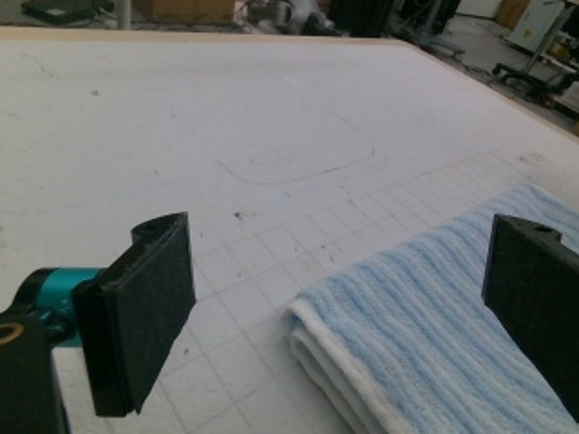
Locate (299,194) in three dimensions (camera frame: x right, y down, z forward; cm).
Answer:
(0.7, -1.5, 25.7)

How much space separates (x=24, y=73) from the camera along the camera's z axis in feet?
0.923

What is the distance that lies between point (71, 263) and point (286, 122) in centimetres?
20.7

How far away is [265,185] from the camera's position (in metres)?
0.254

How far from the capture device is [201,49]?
0.401 metres

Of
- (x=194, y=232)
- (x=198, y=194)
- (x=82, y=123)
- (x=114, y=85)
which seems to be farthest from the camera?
(x=114, y=85)

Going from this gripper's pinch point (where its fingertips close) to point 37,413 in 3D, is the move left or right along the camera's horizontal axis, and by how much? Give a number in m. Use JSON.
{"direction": "left", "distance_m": 0.043}

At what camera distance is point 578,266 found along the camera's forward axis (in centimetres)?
7.0

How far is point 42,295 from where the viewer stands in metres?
0.074

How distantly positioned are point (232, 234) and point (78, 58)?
0.221m

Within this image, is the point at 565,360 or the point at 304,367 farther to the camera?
the point at 304,367

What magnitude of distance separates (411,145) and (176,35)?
0.275m

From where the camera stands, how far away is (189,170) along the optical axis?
24.6 centimetres

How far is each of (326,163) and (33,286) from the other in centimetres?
24.0

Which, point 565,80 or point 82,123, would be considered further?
point 565,80

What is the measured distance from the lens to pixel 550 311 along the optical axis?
75mm

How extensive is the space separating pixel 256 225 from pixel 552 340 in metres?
0.167

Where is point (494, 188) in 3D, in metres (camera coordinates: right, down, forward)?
(0.184, -0.025, 0.345)

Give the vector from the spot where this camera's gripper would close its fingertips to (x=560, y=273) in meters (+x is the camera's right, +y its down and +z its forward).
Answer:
(0.038, 0.005, -0.039)

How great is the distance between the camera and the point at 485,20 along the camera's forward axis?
4.193 m

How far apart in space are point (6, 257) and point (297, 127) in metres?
0.224

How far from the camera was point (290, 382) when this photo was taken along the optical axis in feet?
0.525

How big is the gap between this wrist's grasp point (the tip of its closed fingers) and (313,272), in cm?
9.9

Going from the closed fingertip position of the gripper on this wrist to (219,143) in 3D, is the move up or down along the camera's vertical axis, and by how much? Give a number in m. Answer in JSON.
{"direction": "up", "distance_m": 0.058}

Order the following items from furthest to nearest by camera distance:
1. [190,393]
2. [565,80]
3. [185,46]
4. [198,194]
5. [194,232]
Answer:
[565,80], [185,46], [198,194], [194,232], [190,393]

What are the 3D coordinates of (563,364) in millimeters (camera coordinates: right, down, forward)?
(51, 27, 71)

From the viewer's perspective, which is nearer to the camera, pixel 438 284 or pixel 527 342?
pixel 527 342
